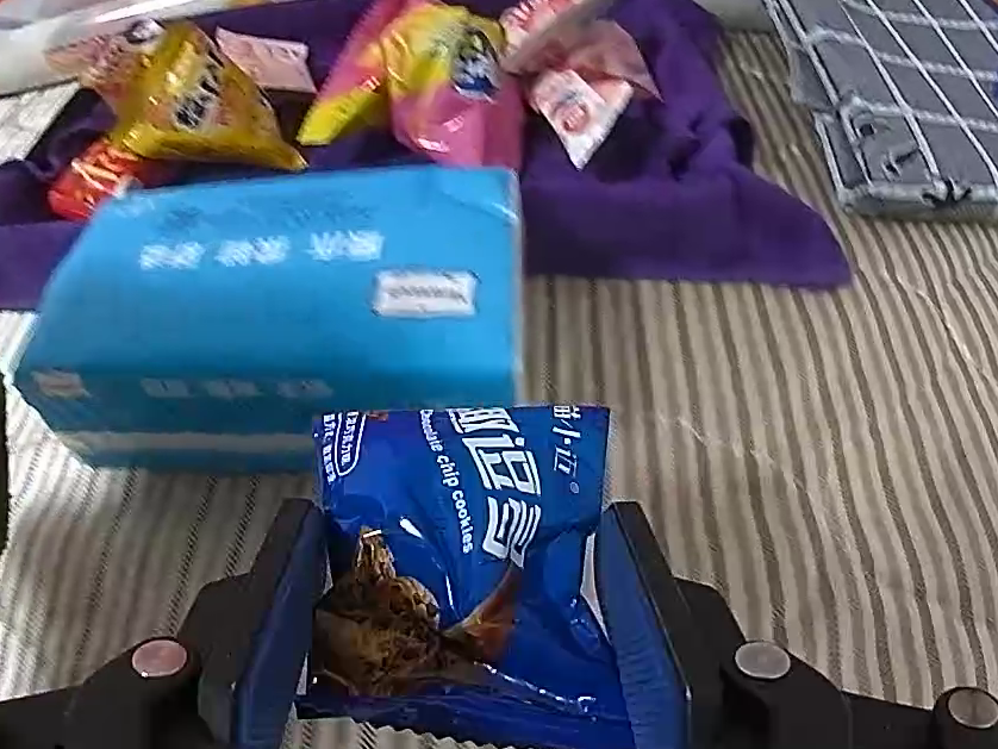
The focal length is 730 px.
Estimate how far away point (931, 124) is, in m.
0.268
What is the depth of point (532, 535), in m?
0.109
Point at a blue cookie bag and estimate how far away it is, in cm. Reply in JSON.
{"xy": [455, 623], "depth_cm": 10.4}
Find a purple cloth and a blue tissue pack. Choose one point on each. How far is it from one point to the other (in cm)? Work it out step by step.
Purple cloth: at (673, 204), depth ~ 24.7 cm
Blue tissue pack: at (204, 322), depth ~ 19.5 cm
Difference across the image ~ 15.2 cm
Depth difference = 24.7 - 19.5 = 5.2 cm
Straight-line distance = sqrt(difference across the image**2 + depth difference**2) = sqrt(15.2**2 + 5.2**2) = 16.1 cm
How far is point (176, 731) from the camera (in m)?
0.068
